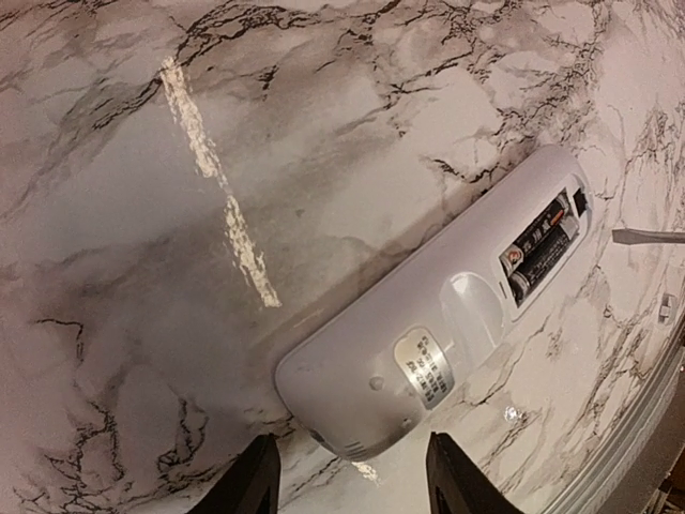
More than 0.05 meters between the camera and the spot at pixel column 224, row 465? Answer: yep
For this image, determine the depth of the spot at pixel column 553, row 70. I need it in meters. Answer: 0.136
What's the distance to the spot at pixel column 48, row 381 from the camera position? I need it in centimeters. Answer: 7.2
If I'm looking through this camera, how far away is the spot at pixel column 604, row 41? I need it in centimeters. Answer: 15.9
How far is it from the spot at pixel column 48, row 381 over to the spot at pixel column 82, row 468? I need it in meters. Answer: 0.030
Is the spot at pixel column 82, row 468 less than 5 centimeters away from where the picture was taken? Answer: nope
